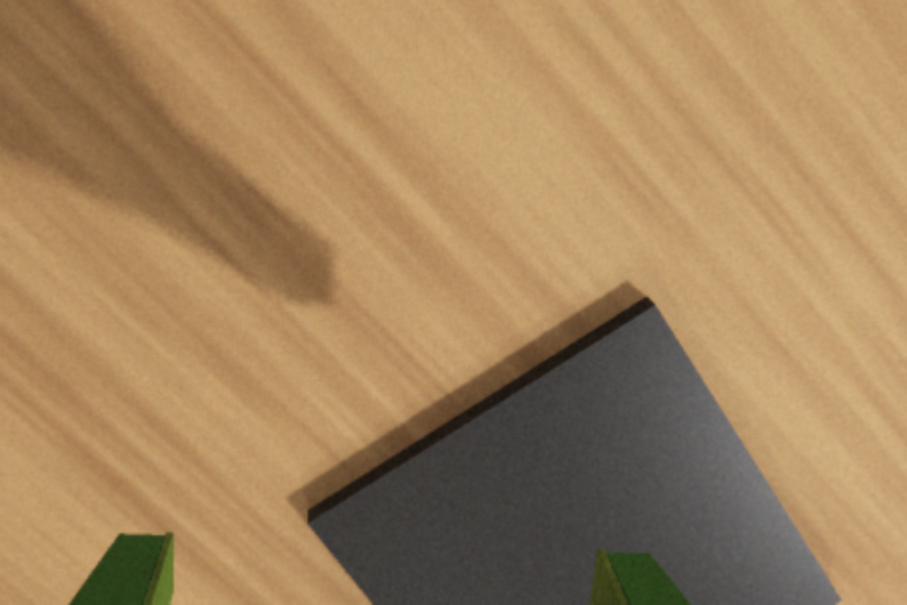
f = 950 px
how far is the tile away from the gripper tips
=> 2.5 in
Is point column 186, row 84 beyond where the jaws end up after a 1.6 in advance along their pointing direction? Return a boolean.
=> True
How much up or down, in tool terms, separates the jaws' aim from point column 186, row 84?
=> 2.6 in up
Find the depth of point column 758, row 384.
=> 7.7 in
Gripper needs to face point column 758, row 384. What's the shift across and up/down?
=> 3.1 in right and 0.2 in up
